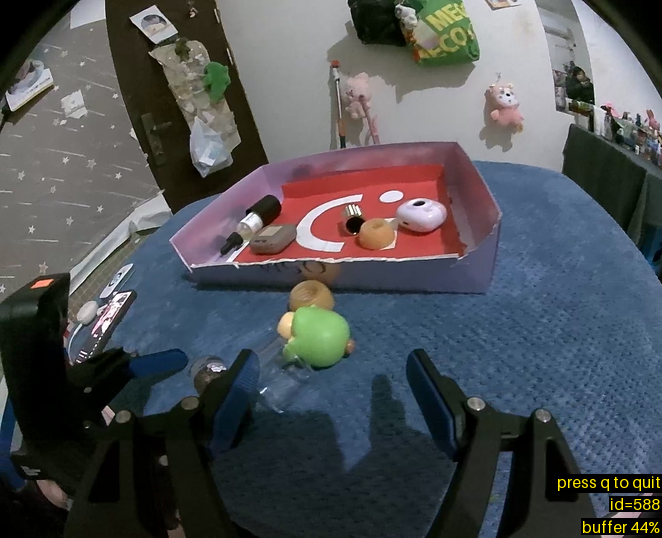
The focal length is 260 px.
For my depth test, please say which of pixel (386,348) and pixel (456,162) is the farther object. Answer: The farther one is pixel (456,162).
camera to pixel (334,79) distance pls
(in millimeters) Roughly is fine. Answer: That's 999mm.
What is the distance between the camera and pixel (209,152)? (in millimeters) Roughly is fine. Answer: Looks like 942mm.
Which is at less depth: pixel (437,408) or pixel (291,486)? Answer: Looks like pixel (437,408).
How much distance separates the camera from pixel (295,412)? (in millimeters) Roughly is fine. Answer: Looks like 145mm.
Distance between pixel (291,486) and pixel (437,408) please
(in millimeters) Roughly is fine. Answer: It comes to 97mm.
